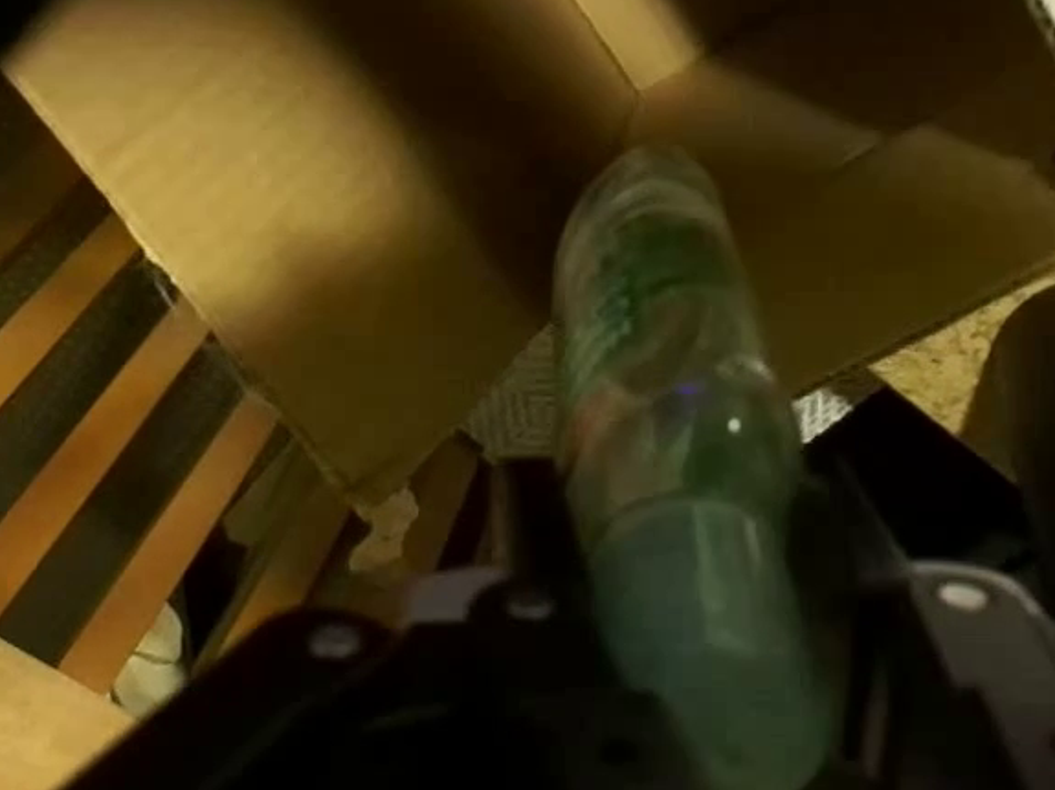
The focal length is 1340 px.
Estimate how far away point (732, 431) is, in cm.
16.2
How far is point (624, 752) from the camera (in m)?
0.098
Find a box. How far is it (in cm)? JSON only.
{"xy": [292, 131], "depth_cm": 35.6}
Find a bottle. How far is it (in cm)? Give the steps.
Position in the image: (683, 448)
Edge pixels: (570, 505), (799, 462)
Size in pixels = √((799 - 570)² + (505 - 462)²) = 233 px
True size ≈ 2.8 cm
Distance = focal length · true size / size in pixels = 1340 · 2.8 / 233 = 16.1 cm
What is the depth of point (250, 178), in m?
0.345
